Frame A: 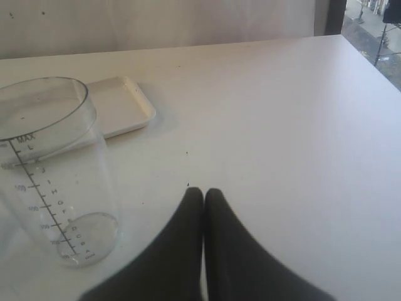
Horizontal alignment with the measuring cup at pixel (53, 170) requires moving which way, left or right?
left

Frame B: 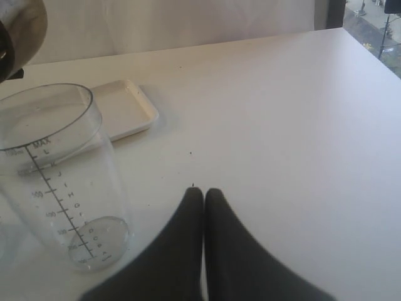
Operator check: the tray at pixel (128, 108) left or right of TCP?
left

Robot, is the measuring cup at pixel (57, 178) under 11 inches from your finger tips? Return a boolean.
True

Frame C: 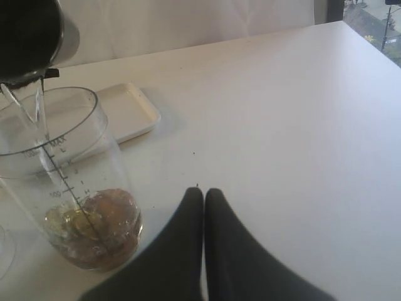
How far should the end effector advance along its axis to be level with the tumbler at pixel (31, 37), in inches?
4.6

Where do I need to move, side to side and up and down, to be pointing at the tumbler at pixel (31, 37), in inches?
4.4 left and 2.5 up

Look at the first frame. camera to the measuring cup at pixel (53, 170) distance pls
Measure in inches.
8.1

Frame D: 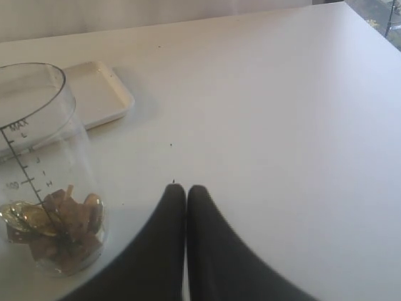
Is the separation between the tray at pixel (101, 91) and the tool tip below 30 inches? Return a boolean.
True

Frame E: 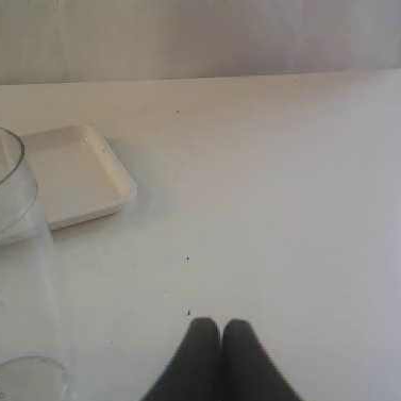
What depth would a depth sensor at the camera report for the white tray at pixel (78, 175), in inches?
20.4

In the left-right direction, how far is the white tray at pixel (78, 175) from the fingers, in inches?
5.1 left

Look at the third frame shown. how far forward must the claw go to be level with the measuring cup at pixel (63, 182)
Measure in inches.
3.4

